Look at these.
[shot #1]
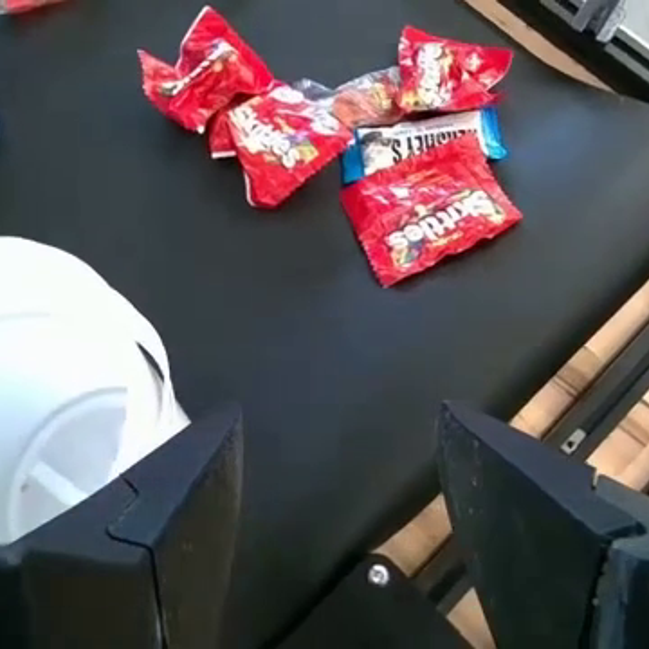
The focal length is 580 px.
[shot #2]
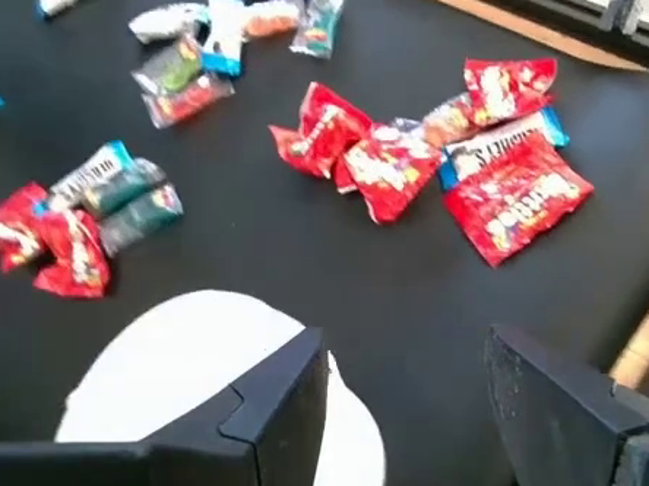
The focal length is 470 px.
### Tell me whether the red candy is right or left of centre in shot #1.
Right.

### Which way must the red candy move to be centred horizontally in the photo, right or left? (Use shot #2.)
Left.

